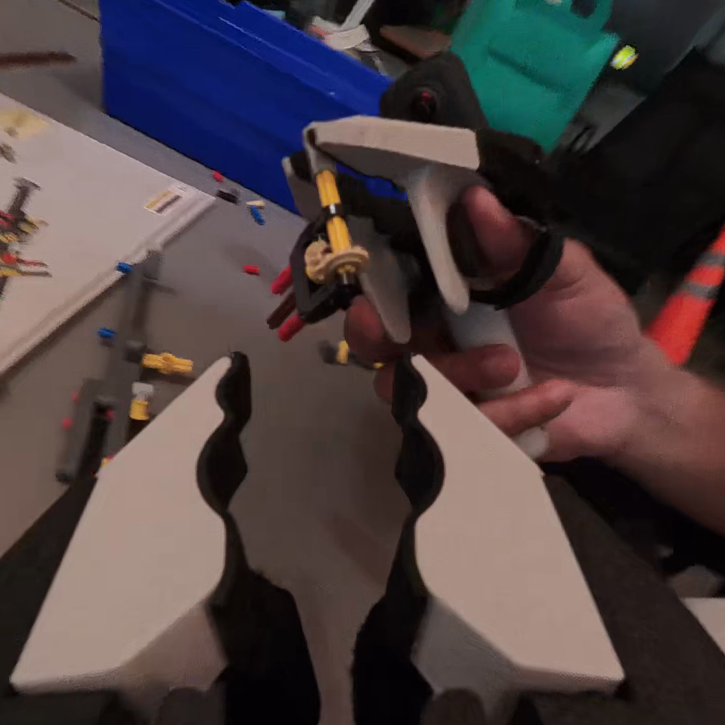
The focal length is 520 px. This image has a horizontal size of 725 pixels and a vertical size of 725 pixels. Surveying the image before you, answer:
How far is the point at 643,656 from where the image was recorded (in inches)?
2.51

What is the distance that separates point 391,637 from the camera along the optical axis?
0.199m

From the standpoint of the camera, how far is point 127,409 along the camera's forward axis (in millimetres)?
227

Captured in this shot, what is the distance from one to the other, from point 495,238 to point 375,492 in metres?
0.139

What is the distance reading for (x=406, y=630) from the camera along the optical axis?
0.664 feet

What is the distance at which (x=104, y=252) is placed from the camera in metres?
0.319

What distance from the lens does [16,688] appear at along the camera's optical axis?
0.054 m

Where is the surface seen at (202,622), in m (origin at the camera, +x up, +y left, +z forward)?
(-0.035, 0.021, 0.064)

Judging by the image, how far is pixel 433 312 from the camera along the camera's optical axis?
237mm

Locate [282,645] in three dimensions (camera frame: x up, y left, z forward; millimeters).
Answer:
(-106, 30, 179)

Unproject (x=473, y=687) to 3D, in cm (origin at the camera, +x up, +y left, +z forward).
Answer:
(-4.2, -1.4, 6.3)

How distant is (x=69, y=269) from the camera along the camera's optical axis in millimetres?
293

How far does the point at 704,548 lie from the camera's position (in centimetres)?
36.3

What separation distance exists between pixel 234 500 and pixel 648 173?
1.313 metres
